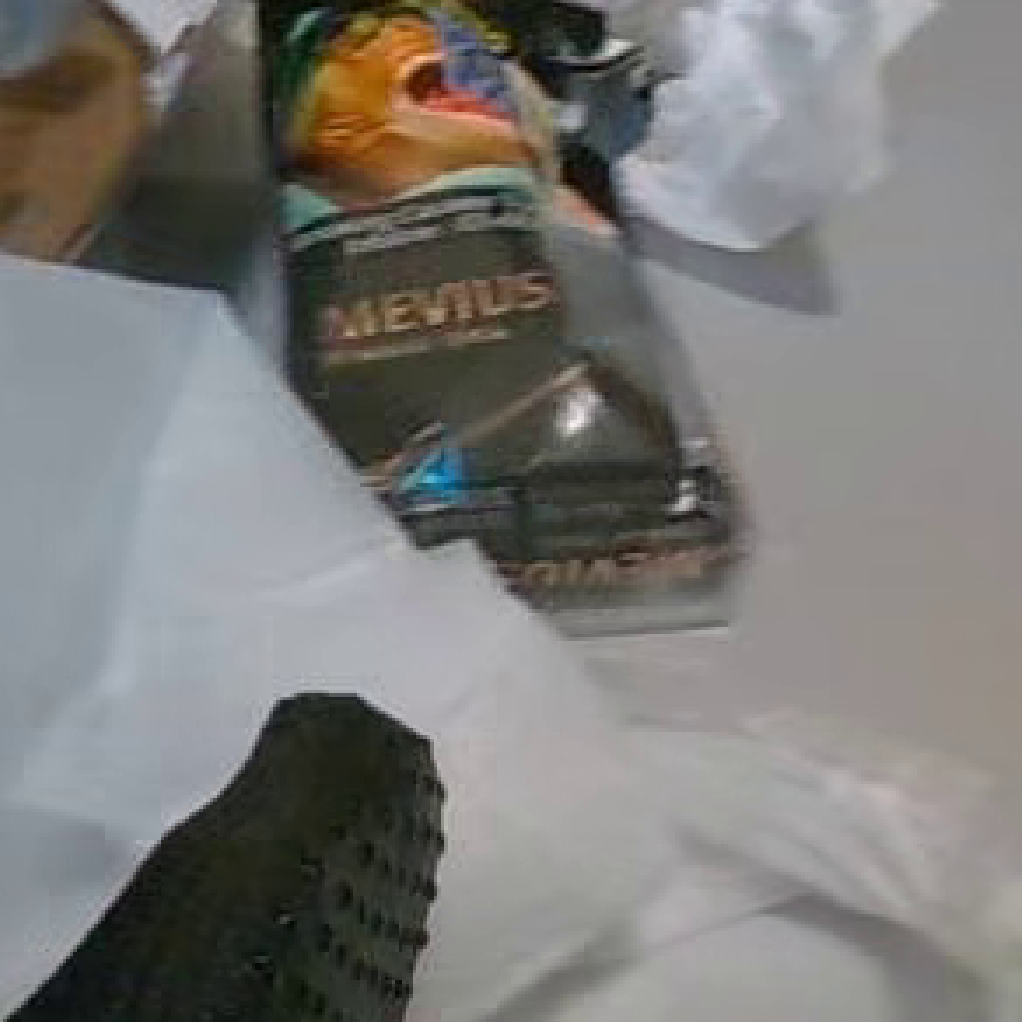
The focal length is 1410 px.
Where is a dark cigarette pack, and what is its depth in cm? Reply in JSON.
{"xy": [474, 292], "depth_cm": 17.3}
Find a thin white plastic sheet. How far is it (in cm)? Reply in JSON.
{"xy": [127, 603], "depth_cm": 12.4}
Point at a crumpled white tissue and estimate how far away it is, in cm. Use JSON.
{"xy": [743, 47], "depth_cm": 23.1}
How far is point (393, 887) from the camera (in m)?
0.088
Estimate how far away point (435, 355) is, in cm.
16.9
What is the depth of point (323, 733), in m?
0.091
